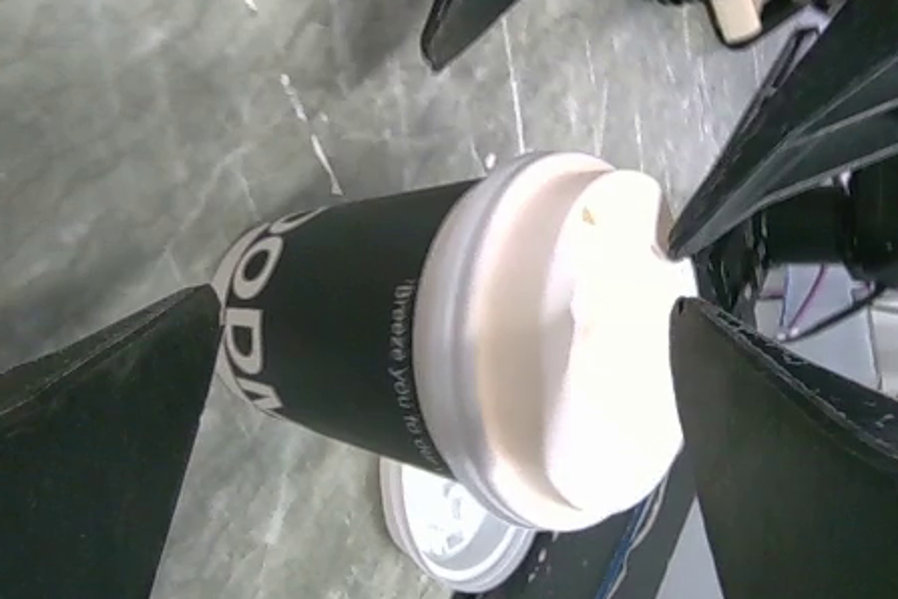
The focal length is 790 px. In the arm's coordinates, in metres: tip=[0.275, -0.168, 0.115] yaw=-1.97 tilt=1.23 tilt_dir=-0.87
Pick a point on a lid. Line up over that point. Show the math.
Lid: pixel (463, 545)
Where the gripper would land: (144, 306)
Offset right in the picture ~ 0.140 m
Offset up in the picture ~ -0.093 m
Picture right, in the arm's axes = (cos(yaw), sin(yaw)) = (cos(-1.97), sin(-1.97)) = (-0.389, -0.921)
Picture up, in the arm's axes = (-sin(yaw), cos(yaw)) = (0.921, -0.389)
Move = offset right * picture right + offset up * picture up = 0.140 * (-0.389, -0.921) + (-0.093) * (0.921, -0.389) = (-0.140, -0.093) m
New position = tip + move = (0.275, -0.168) + (-0.140, -0.093) = (0.135, -0.261) m
Length of the move = sqrt((-0.140)**2 + (-0.093)**2) = 0.168 m
Lined up already (within 0.02 m)? 0.168 >= 0.02, so no
